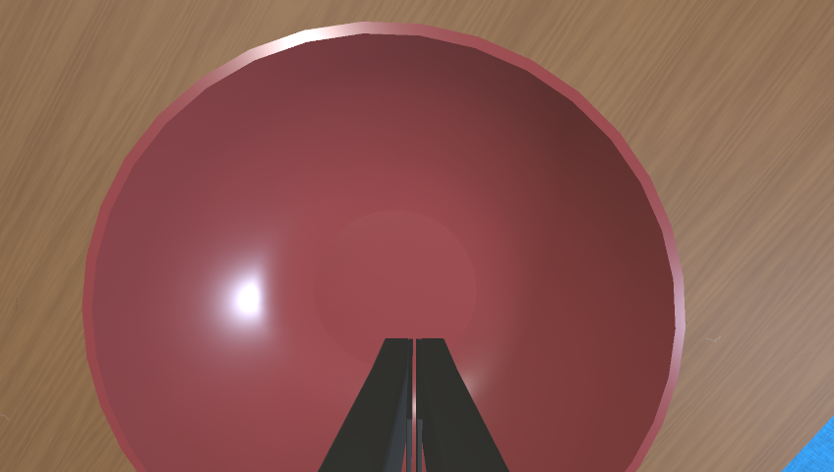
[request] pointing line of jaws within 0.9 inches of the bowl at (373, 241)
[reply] no
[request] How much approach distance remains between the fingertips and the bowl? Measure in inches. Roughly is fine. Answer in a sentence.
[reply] The along-axis distance from the fingertips to the bowl works out to 2 inches.
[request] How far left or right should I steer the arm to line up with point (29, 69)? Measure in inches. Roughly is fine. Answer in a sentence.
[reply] The left/right gap between the gripper fingers and point (29, 69) measures 7 inches to the left.
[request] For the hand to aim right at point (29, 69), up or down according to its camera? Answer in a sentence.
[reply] Per the wrist feed, pointing the jaws at point (29, 69) needs a move up.
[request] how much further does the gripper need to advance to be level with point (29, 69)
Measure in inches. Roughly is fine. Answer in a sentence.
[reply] Depth-wise, along the approach, point (29, 69) lies in front of the fingers by 2 inches.
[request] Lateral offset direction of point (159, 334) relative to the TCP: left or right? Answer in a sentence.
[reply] To reach point (159, 334), the hand has to go left.
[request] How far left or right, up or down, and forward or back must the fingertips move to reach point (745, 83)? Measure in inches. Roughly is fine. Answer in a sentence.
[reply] The arm brings its fingertips to point (745, 83) by translating the gripper 6 inches to the right, 4 inches up and 2 inches forward.
